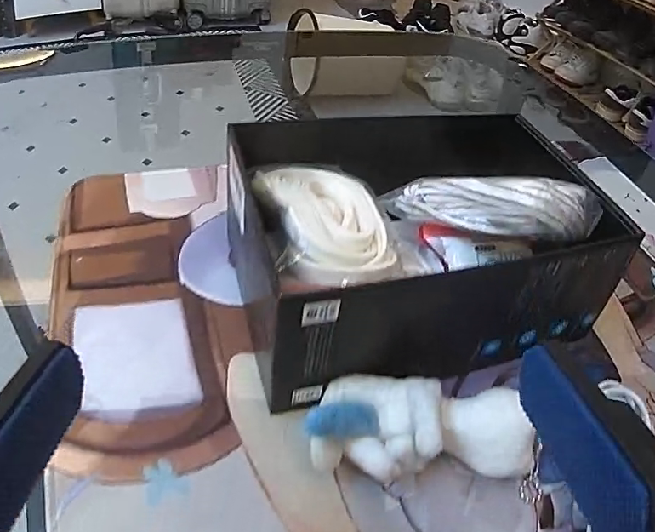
Which would the camera see as farther away: the point at (259,254) or the point at (278,8)?
A) the point at (278,8)
B) the point at (259,254)
A
Depth comparison between the point at (643,453) and the point at (235,16): which is farther?
A) the point at (235,16)
B) the point at (643,453)
A
Check whether the distance from the camera to the point at (83,124) exceeds 25cm.
A) No
B) Yes
B
Is distance camera to the point at (509,88) smaller than 73cm?
A) Yes
B) No
A
